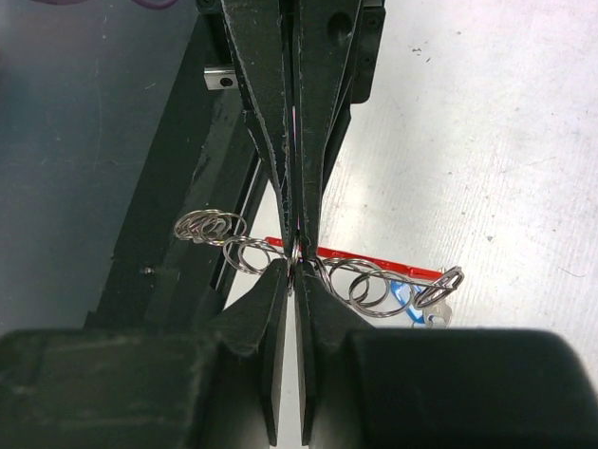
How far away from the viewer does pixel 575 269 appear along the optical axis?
0.311 meters

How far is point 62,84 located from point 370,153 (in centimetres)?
42.7

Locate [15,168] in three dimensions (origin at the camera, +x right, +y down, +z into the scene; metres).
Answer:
(-0.382, -0.076, 0.497)

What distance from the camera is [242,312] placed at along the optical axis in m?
0.090

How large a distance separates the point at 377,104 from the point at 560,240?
20.7 centimetres

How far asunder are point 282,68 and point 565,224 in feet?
1.018

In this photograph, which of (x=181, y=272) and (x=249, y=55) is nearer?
(x=249, y=55)

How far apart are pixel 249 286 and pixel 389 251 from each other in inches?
5.74

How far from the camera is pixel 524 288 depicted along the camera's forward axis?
31.9 cm

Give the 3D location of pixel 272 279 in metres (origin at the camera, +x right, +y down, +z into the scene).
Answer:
(-0.008, 0.017, 0.118)

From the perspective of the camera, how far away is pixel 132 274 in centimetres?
42.3

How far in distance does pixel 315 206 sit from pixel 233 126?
311mm

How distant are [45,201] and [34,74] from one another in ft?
0.622

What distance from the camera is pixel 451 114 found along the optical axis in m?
0.358

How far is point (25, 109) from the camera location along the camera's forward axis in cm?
50.9

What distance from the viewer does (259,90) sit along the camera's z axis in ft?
0.405

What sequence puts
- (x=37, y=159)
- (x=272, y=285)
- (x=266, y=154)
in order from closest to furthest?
(x=272, y=285) < (x=266, y=154) < (x=37, y=159)

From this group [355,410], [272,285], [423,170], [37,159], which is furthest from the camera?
[37,159]

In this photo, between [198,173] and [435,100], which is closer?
[435,100]

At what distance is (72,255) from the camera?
17.73 inches

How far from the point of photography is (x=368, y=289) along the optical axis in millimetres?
358

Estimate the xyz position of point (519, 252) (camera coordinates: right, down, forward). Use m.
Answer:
(0.193, 0.025, 0.324)

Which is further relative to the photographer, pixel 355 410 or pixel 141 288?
pixel 141 288
